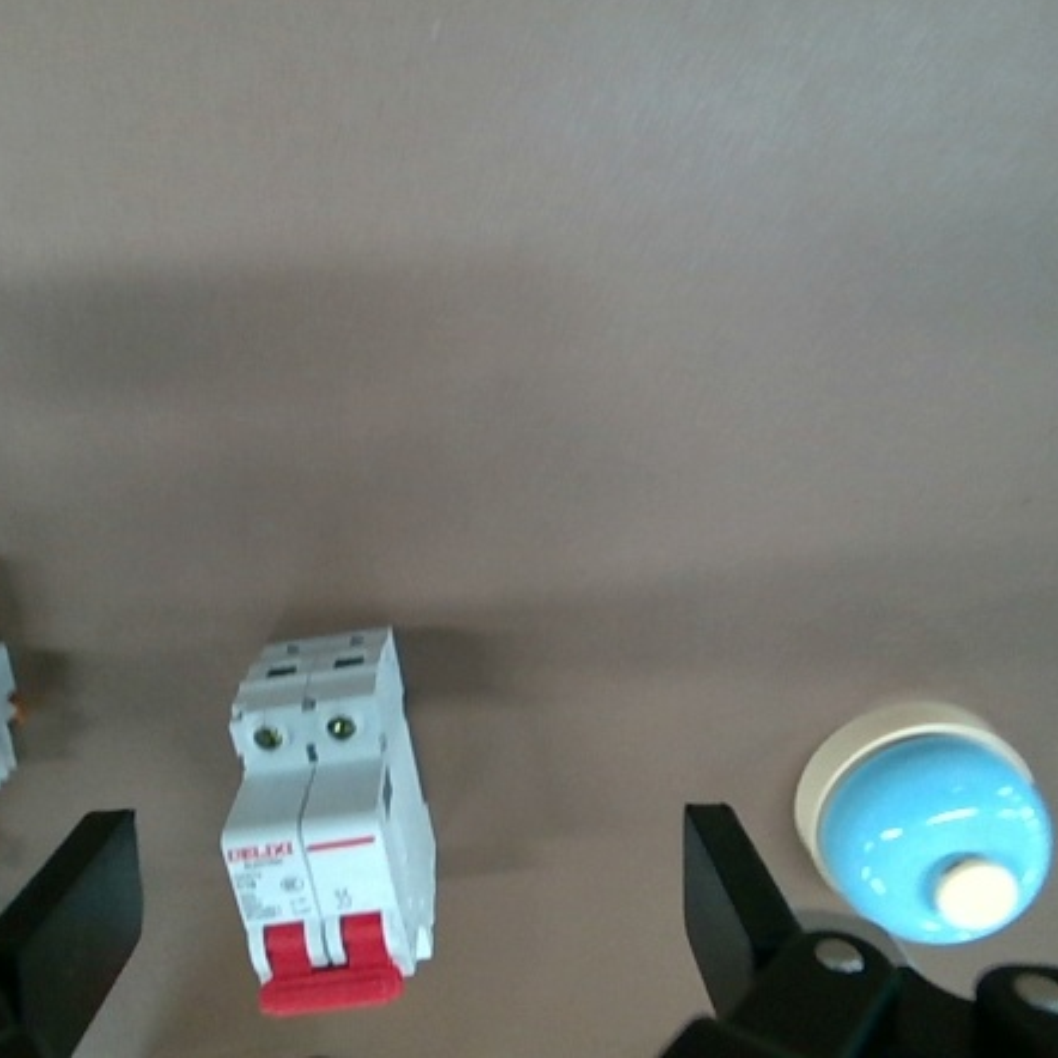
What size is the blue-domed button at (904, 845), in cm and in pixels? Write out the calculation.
Physical span: about 6.2 cm
Edges: (847, 903), (1007, 743)
Apparent span = sqrt((1007 - 847)^2 + (903 - 743)^2) = 226 px
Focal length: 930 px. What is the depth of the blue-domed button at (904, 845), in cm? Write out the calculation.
Distance from the camera = focal length * physical span / apparent span = 930 * 6.2 / 226 = 25.5 cm
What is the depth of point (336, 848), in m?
0.202
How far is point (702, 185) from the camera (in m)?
0.225
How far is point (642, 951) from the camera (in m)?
0.289
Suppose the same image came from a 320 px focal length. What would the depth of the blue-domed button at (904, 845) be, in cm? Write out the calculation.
Distance from the camera = focal length * physical span / apparent span = 320 * 6.2 / 226 = 8.8 cm
